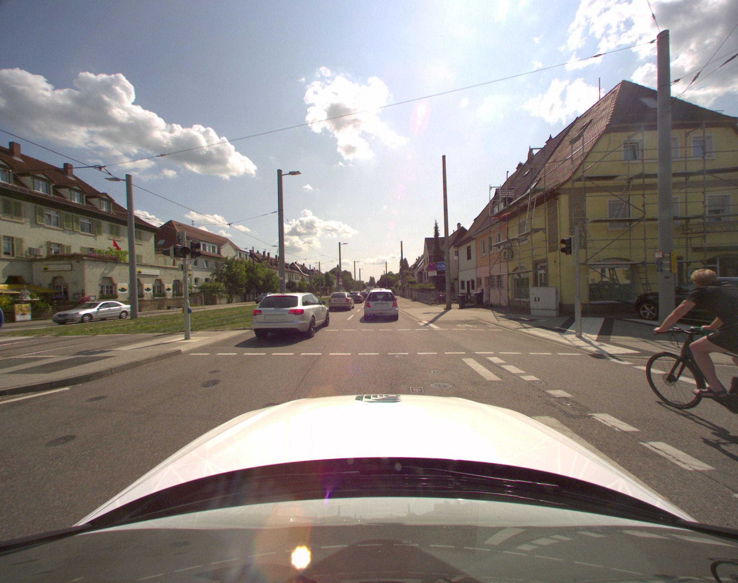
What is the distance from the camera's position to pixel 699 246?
12416mm

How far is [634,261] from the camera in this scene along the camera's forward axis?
44.3 ft

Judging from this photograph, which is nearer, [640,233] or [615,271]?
[640,233]

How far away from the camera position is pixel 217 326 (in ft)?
41.4

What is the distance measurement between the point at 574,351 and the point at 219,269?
2032 inches

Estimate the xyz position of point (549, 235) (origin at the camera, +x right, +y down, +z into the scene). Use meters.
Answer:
(9.34, -2.88, 14.71)

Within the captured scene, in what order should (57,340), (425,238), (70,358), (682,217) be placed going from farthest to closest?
1. (425,238)
2. (682,217)
3. (57,340)
4. (70,358)

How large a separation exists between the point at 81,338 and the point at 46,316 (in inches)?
693

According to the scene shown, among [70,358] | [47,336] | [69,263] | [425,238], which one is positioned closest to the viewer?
[70,358]

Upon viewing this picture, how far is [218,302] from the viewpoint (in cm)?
4332

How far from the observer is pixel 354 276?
67.4 meters

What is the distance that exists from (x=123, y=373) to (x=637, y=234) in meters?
19.9

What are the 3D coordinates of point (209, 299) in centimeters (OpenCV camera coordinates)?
(-2529, 143, 4248)

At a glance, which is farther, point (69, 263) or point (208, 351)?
point (69, 263)

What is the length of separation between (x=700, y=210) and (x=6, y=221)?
151ft

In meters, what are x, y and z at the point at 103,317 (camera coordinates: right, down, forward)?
(-19.17, 1.91, 19.53)

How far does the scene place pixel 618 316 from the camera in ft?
39.0

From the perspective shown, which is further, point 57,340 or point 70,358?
point 57,340

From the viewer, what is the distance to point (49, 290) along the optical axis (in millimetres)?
23236

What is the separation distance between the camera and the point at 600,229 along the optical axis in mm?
13494

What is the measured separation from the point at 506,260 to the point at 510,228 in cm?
224

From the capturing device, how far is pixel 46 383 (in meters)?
4.45

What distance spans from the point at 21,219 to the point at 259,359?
32.6 m
